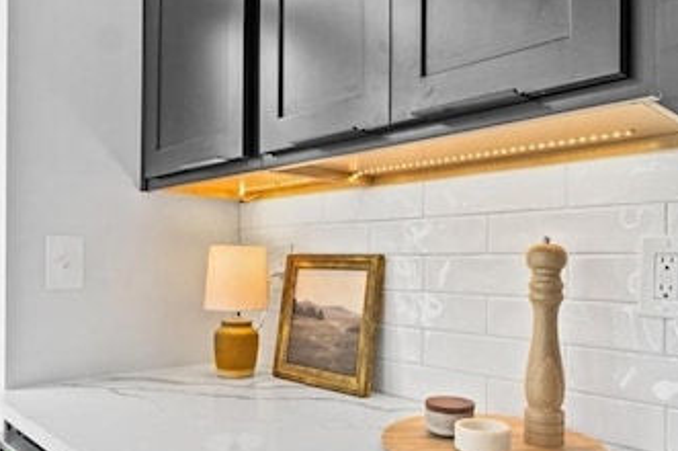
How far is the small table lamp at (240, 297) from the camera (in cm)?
165.5
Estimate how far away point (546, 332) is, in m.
0.99
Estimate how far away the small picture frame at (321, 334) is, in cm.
153.4
